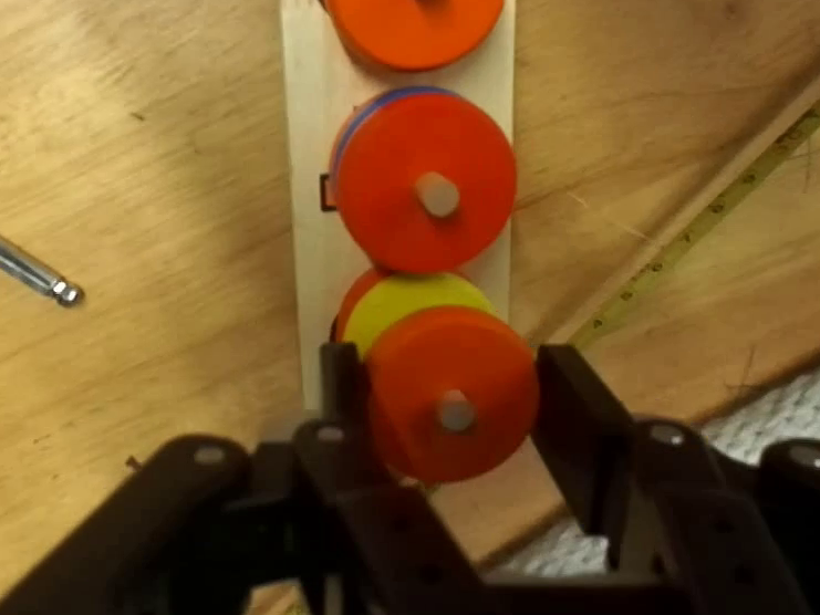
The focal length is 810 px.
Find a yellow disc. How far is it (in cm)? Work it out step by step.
Location: (402, 294)
Edge pixels: (344, 327), (474, 285)
Apparent size = sqrt((474 - 344)**2 + (327 - 285)**2) = 137 px
Actual size ~ 3.0 cm
Distance = focal length * actual size / apparent size = 810 * 3.0 / 137 = 17.7 cm
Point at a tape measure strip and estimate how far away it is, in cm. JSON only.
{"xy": [750, 178], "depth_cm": 21.0}
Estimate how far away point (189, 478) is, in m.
0.112
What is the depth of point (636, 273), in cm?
21.3
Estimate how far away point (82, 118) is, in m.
0.205
